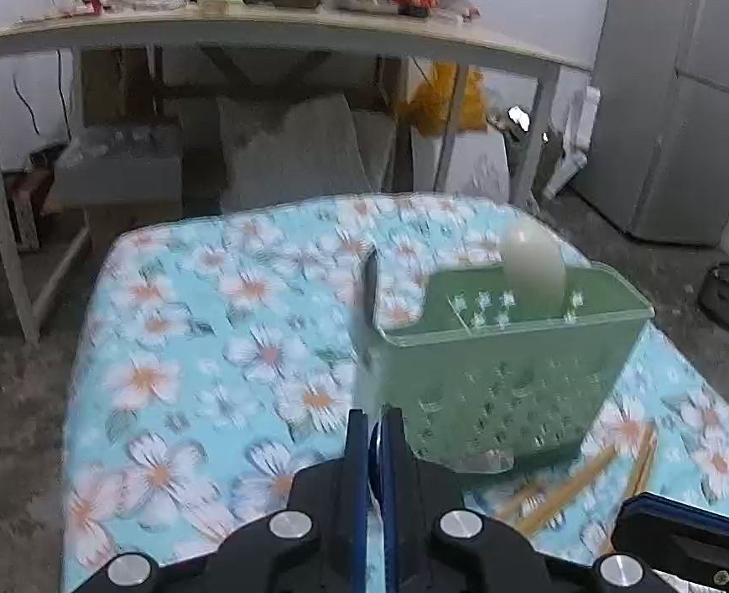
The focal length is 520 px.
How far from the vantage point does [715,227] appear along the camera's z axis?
2002 millimetres

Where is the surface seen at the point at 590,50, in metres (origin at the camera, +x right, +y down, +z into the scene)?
(1.075, -1.178, 2.097)

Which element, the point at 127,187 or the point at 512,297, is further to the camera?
the point at 127,187

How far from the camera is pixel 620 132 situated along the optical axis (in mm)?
1959

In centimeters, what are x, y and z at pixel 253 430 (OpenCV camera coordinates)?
(-7.9, 9.5, 35.3)

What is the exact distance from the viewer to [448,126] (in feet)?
4.696

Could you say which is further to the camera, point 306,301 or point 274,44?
point 274,44

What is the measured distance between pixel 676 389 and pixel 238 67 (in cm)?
169.3

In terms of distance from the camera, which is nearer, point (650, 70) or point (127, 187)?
point (127, 187)

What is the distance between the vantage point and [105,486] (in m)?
0.288

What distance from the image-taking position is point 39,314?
109.1cm

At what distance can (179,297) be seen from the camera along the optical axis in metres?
0.468

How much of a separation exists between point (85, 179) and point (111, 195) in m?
0.069

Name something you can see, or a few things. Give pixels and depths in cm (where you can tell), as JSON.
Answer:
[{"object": "metal spoon", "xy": [370, 290]}, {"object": "counter", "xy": [171, 403], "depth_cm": 35.6}, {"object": "green perforated utensil caddy", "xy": [507, 386], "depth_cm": 28.7}]

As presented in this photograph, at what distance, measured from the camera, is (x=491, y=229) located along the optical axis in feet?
2.163

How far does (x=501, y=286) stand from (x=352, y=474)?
0.817 ft

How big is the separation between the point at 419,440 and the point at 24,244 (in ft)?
5.054

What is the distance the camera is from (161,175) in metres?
1.034
